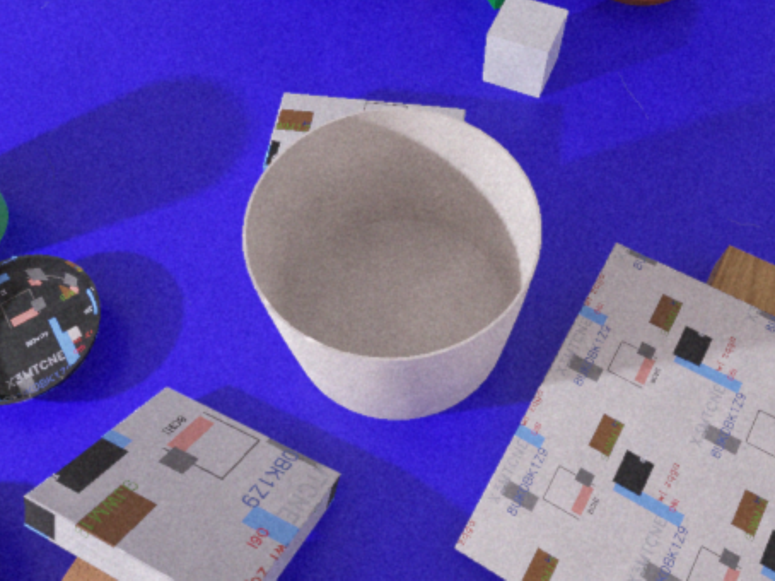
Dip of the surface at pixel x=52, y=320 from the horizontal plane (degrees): 0
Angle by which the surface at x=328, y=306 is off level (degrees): 0
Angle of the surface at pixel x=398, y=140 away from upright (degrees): 3
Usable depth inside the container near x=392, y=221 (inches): 2.9
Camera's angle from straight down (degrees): 27
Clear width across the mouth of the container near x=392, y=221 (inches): 4.2
